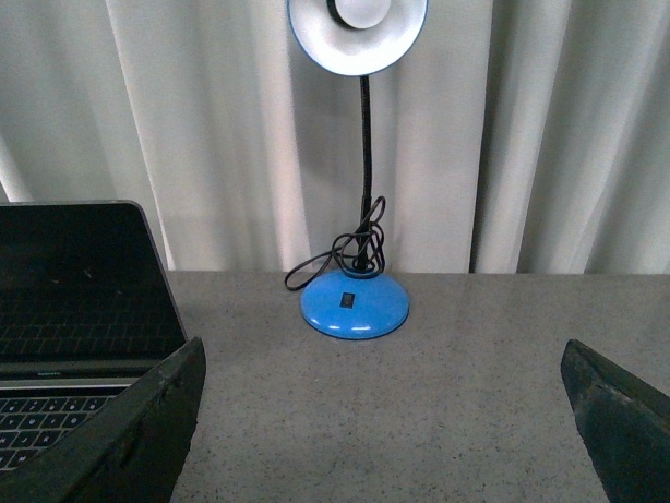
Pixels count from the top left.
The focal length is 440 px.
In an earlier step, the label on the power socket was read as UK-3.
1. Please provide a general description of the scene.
A lamp with a blue base, a black stem and a white head stands on a grey surface, with a dark cable looped around its stem. An open, dark laptop is on the left, and pale curtains hang behind. Two dark gripper fingers extend into view from the lower left and lower right.
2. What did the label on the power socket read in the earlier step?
UK-3
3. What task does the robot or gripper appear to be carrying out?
Possibly approaching the lamp; not certain
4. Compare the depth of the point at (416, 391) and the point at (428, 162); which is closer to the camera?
The point at (416, 391).
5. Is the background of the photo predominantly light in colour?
Yes, the background is predominantly light in colour.
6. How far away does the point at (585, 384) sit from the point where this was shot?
9.0 cm.
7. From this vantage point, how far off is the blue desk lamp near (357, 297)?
52.9 cm.
